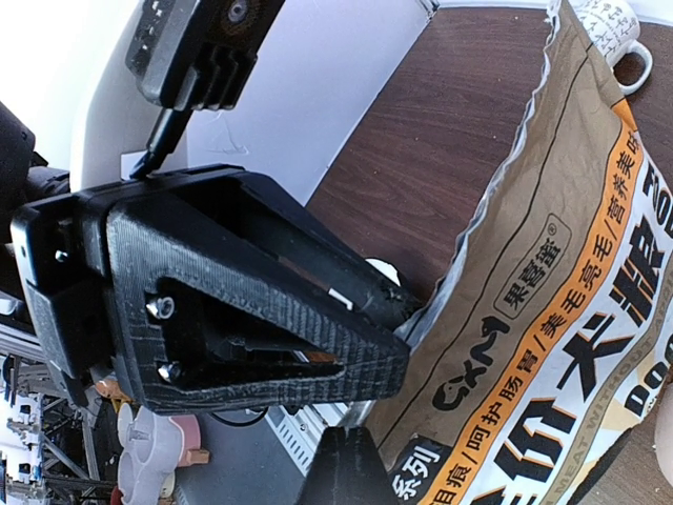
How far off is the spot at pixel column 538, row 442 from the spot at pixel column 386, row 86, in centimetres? 63.9
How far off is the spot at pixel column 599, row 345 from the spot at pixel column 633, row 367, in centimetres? 4.1
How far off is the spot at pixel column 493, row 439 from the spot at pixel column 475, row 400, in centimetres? 2.6
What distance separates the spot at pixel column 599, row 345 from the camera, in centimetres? 12.9
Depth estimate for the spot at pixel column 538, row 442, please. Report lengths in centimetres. 13.1
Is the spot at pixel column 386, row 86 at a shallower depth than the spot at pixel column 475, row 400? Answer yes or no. no
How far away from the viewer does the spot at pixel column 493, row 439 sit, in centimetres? 12.5
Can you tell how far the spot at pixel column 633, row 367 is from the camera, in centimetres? 13.7
